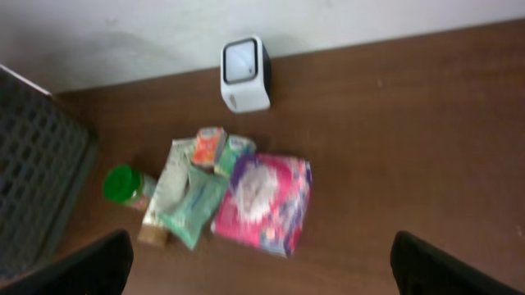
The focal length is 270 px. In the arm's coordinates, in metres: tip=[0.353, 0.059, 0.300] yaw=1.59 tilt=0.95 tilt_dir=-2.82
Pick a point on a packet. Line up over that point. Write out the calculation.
Packet: pixel (184, 220)
Where the gripper would land: (349, 270)
Gap right in the image ≈ -0.245 m
Gap up in the image ≈ 0.075 m
Image right, in the arm's axes = (cos(yaw), sin(yaw)) = (cos(1.59), sin(1.59)) = (-0.019, 1.000)
Image up, in the arm's axes = (-sin(yaw), cos(yaw)) = (-1.000, -0.019)
Move = gap right × image right + gap up × image up = -0.245 × (-0.019, 1.000) + 0.075 × (-1.000, -0.019) = (-0.070, -0.246) m
New position = tip + move = (0.353, 0.059) + (-0.070, -0.246) = (0.283, -0.187) m
Length of the move = √((-0.070)² + (-0.246)²) = 0.256 m
Lined up to begin with (within 0.02 m)? 0.256 ≥ 0.02, so no
